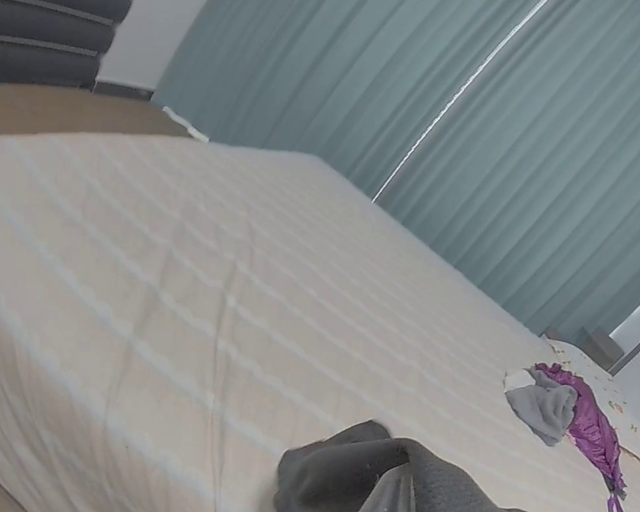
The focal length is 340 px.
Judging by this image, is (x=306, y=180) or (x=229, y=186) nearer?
(x=229, y=186)

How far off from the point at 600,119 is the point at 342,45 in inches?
57.45

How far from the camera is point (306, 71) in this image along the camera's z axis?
186.5 cm

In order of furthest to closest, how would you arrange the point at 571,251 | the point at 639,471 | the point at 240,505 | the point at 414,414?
the point at 571,251 > the point at 639,471 > the point at 414,414 > the point at 240,505

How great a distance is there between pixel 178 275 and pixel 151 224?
0.348 feet

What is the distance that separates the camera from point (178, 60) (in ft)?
6.928

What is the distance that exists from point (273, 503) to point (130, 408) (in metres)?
0.151

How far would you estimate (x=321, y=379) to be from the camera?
1.425 ft

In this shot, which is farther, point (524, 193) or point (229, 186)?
point (524, 193)

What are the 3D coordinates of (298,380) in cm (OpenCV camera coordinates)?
(-3.1, 15.1, 41.3)

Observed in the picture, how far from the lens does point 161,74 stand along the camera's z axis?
215.2 centimetres

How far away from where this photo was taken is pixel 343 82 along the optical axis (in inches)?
71.31

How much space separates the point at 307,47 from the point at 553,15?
4.402 feet

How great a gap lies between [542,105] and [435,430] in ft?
5.788

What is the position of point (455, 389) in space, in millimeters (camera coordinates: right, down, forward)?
(250, 258, 587)

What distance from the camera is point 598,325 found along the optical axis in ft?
5.255

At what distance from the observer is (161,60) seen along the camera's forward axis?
207.2cm

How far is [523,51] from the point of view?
4.732 feet

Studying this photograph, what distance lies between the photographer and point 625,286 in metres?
1.492

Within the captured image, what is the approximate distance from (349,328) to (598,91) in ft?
6.152

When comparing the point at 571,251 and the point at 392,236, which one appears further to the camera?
the point at 571,251

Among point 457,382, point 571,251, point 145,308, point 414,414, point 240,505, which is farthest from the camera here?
point 571,251

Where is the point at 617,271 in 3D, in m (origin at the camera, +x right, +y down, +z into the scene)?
(1.710, 0.047, 1.495)
